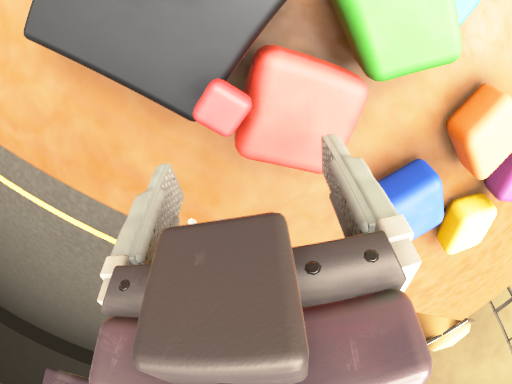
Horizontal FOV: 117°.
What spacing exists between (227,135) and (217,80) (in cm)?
3.5

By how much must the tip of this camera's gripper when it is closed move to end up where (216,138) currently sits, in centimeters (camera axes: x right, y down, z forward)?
(-3.3, -3.6, 7.9)

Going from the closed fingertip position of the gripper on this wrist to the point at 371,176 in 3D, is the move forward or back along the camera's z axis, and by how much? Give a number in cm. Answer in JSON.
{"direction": "back", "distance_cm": 5.0}

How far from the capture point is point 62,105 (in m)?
0.196

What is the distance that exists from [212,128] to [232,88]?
0.091 feet

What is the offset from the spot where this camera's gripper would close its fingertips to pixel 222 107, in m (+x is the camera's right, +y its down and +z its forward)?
(-0.014, -0.033, -0.017)

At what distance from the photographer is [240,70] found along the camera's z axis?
19.6 cm

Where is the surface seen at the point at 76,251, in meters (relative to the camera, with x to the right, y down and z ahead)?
(-1.394, 0.462, 1.560)

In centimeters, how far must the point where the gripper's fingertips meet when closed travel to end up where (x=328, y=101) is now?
7.3

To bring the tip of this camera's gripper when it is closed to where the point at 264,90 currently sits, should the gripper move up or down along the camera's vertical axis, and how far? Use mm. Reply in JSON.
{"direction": "up", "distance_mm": 51}

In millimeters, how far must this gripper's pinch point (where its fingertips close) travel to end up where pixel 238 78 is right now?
93

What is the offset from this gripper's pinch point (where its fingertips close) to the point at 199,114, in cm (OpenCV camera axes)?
(-2.9, -3.0, -1.5)

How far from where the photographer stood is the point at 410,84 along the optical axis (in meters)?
0.203

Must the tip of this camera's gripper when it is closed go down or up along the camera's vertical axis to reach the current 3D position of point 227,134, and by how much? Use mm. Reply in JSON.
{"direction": "up", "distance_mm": 20}

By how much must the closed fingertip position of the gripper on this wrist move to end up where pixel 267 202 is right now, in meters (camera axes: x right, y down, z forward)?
(0.019, 0.028, 0.133)

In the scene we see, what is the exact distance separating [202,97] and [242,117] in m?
0.027

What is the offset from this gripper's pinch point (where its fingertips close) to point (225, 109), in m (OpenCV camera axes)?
(-0.013, -0.032, -0.016)

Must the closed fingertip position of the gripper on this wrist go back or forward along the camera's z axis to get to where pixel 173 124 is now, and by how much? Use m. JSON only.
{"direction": "forward", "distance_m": 0.066}

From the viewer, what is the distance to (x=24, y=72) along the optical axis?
0.535ft

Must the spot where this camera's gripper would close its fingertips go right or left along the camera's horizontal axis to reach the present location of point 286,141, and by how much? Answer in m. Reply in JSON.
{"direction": "right", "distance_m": 0.028}
